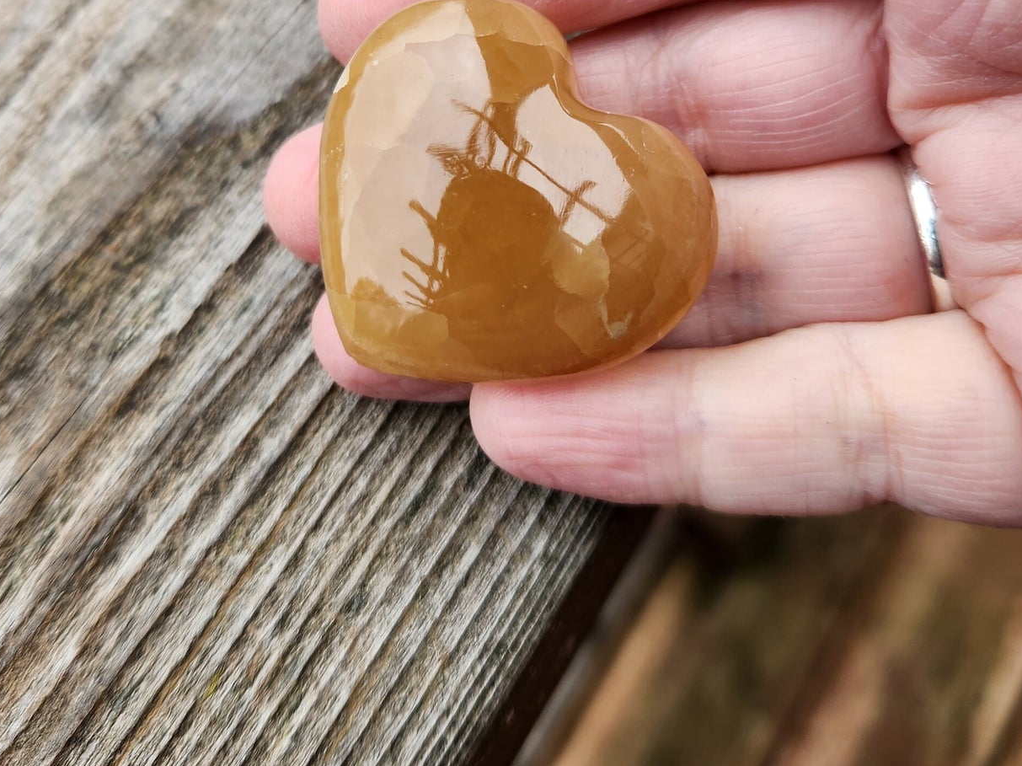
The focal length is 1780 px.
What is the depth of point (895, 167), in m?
0.207
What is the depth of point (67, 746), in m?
0.176
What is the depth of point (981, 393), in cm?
18.9
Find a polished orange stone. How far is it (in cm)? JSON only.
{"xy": [499, 206], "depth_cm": 18.2}
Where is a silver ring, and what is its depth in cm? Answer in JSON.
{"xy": [928, 232], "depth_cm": 20.2}
